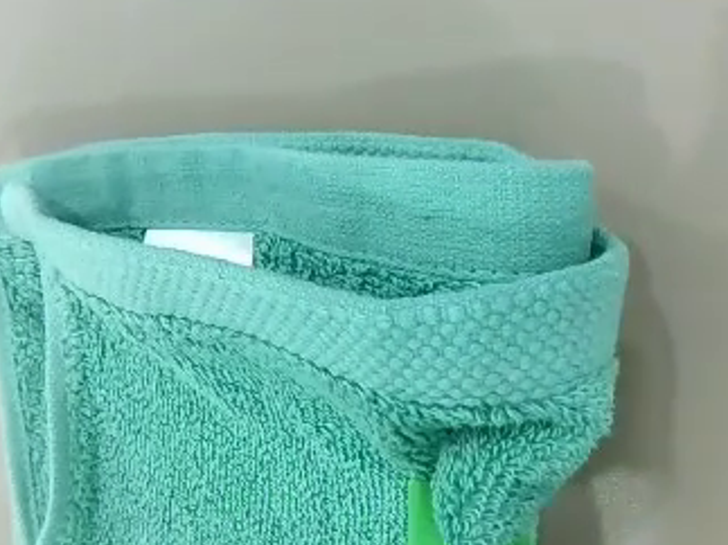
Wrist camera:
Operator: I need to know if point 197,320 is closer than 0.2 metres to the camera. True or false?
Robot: true
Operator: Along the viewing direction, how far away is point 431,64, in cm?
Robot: about 16.4 centimetres
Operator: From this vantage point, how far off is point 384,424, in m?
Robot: about 0.126 metres
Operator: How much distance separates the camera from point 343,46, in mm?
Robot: about 173 millimetres
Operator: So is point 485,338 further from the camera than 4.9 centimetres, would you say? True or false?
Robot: true
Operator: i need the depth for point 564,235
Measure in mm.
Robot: about 124 millimetres
